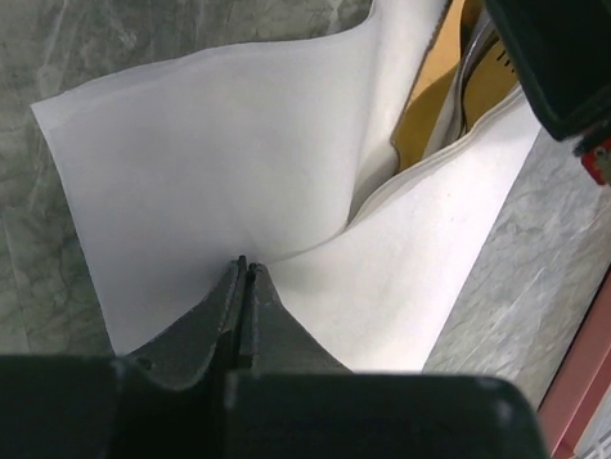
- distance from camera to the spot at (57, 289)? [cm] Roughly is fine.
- The depth is 12 centimetres.
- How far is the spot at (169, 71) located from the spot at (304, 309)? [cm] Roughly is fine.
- 9 centimetres
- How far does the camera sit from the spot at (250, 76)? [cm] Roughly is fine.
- Approximately 13 centimetres.
